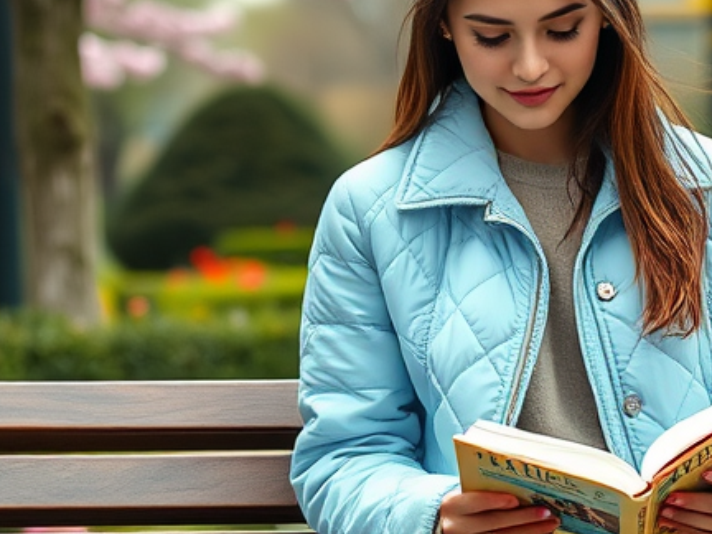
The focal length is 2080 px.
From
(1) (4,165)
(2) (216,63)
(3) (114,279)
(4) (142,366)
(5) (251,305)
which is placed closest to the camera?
(4) (142,366)

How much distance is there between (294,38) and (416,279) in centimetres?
4524

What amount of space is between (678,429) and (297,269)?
397 inches

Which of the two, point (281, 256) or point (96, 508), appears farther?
point (281, 256)

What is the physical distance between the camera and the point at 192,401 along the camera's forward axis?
3.03 metres

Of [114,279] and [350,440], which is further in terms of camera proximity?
[114,279]

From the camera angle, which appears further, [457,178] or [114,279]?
[114,279]

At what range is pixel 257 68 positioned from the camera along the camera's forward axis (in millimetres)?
17965

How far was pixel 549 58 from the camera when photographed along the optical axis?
8.87 ft

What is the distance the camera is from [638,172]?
2.77 m

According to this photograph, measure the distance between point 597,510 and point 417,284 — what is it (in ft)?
1.75

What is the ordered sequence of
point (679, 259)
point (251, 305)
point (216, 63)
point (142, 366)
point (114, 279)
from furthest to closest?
point (216, 63) → point (114, 279) → point (251, 305) → point (142, 366) → point (679, 259)

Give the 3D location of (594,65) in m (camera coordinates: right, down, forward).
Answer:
(0.32, -0.27, 2.82)

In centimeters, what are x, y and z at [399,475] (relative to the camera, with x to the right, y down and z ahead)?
(5, 26, 262)

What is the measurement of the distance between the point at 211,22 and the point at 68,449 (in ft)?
47.0

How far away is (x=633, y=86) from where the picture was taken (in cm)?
279

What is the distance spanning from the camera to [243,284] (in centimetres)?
1055

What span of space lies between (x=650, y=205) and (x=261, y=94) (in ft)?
52.2

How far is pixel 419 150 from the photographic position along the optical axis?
280cm

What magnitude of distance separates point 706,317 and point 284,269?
10249 millimetres

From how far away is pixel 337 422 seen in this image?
2.70 m

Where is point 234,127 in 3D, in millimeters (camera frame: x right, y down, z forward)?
(-1060, -1222, 18567)

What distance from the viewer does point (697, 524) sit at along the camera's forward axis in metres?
2.43
